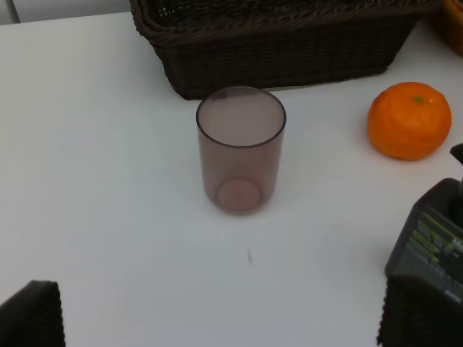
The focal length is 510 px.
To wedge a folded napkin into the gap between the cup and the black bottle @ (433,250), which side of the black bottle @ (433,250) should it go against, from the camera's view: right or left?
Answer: left
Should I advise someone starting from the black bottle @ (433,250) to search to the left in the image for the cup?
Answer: yes
